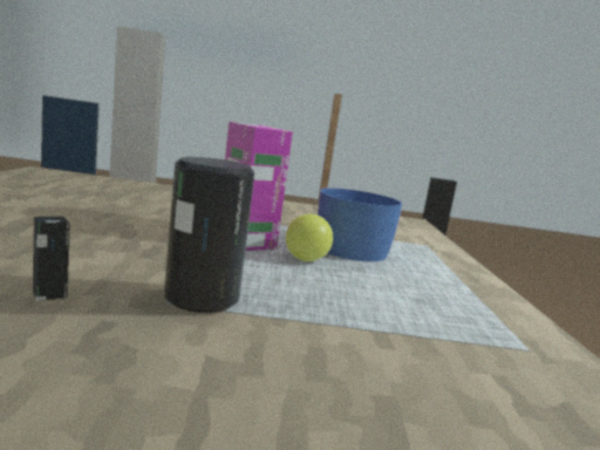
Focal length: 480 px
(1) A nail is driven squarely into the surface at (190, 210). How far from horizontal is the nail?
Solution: 0 degrees.
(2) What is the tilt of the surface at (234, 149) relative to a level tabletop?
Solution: 90 degrees.
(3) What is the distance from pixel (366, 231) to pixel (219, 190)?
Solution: 10.6 in.
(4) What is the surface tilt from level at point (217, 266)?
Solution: 90 degrees.
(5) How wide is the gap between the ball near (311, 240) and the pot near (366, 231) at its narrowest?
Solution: 0.7 in.
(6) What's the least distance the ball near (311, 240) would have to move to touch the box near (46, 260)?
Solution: 9.6 in.
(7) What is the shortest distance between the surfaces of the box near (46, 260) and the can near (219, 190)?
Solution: 3.0 in.
